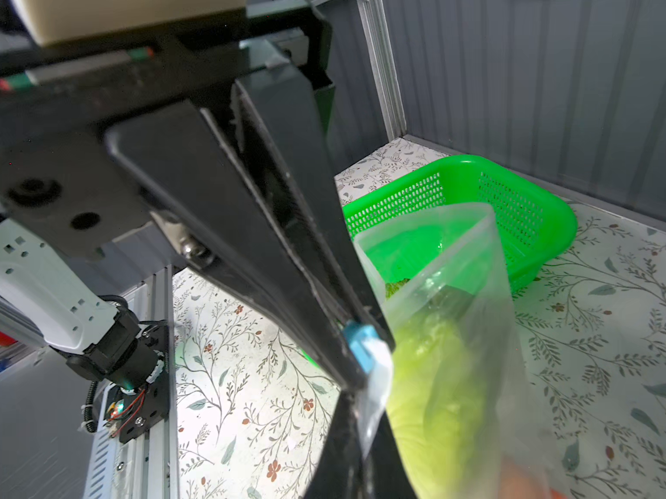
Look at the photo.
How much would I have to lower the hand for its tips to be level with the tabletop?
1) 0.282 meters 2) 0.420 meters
1) 0.282 meters
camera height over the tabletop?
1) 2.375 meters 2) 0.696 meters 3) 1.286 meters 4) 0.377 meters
4) 0.377 meters
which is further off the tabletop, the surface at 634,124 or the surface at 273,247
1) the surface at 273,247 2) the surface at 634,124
1) the surface at 273,247
